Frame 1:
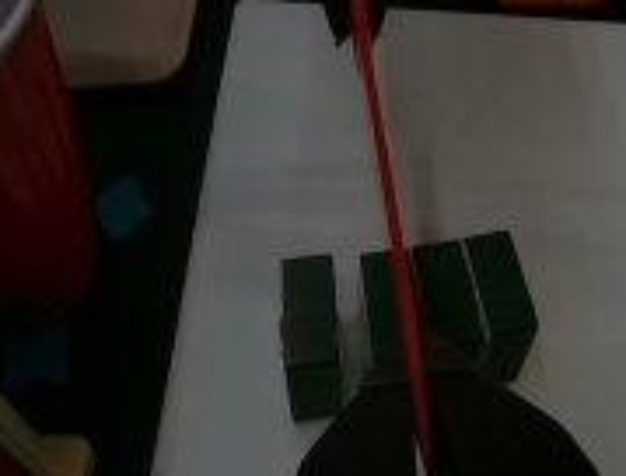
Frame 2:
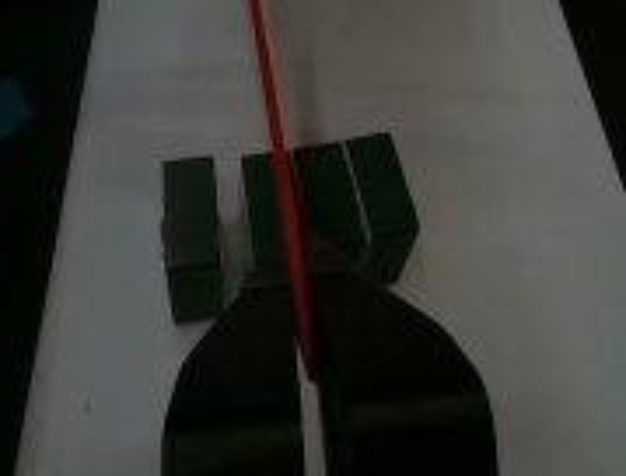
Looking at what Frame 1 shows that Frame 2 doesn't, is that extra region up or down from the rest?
up
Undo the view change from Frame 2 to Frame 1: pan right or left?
right
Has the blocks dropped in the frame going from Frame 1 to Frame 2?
no
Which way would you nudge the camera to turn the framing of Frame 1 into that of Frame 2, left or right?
right
